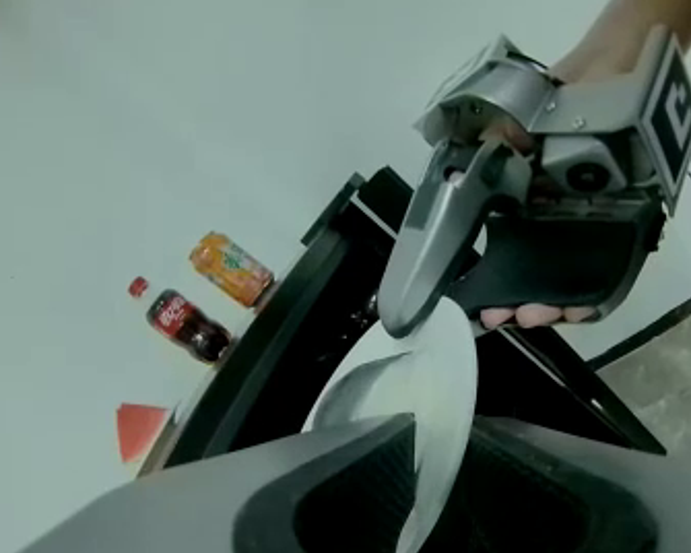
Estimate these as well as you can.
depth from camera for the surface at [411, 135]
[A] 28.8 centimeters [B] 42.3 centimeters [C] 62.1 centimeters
C
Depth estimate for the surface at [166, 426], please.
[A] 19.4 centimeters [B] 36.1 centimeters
B
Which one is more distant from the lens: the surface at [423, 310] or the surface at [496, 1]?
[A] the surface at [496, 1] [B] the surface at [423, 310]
A
